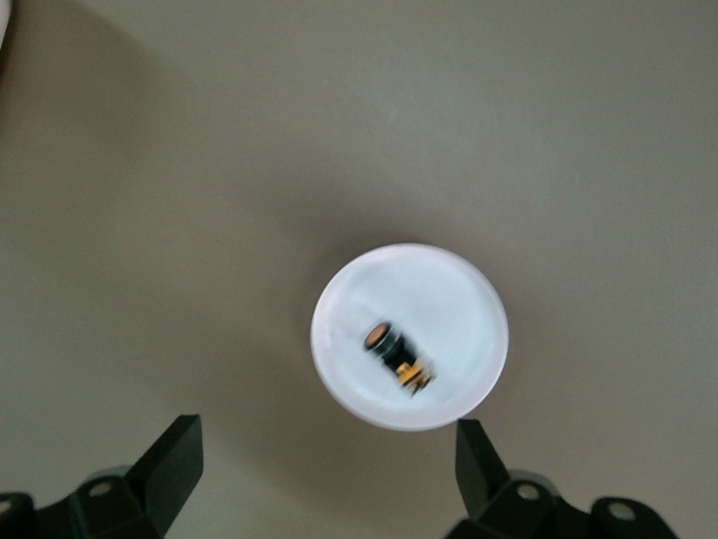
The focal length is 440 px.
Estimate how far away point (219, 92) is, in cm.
40.4
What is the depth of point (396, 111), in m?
0.387
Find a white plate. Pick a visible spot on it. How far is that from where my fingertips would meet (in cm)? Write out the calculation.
Where the fingertips would meet: pixel (333, 429), depth ~ 16.4 cm
White plate: pixel (422, 289), depth ~ 40.7 cm
Ahead = object depth - fingertip depth = 40.7 - 16.4 = 24.3 cm
Right of the fingertips ~ 6.7 cm
Down from the fingertips ~ -4.3 cm
Straight-line distance = sqrt(ahead**2 + right**2 + down**2) = sqrt(24.3**2 + 6.7**2 + (-4.3)**2) = 25.6 cm
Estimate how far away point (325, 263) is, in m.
0.423
